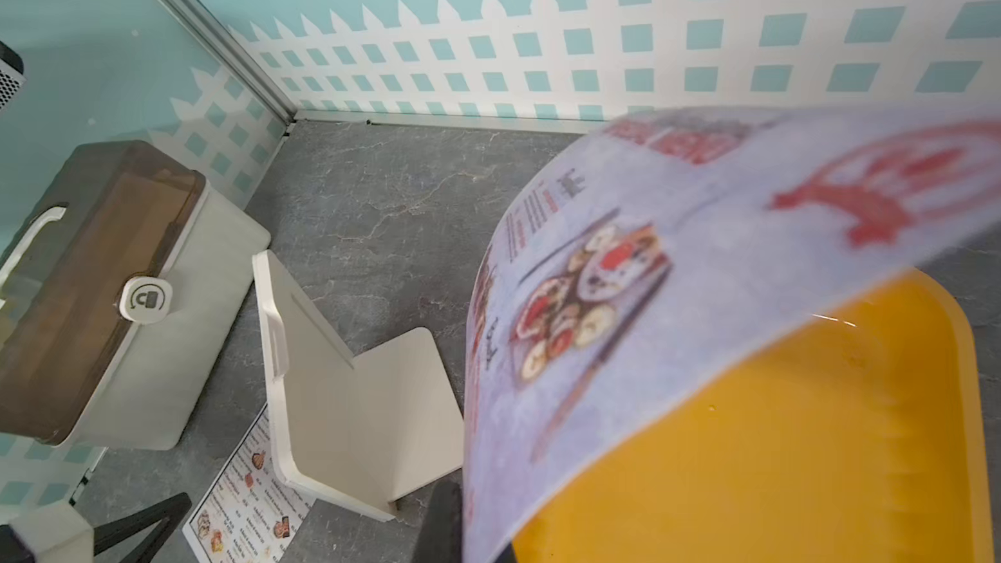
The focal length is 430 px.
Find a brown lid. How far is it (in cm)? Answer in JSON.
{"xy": [18, 363], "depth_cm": 42.6}
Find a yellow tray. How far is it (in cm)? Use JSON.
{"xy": [777, 531], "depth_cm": 30.8}
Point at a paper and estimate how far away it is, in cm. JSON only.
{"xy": [241, 526], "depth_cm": 48.5}
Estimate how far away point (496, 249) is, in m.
0.12
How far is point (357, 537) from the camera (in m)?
0.43
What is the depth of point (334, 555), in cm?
42.9
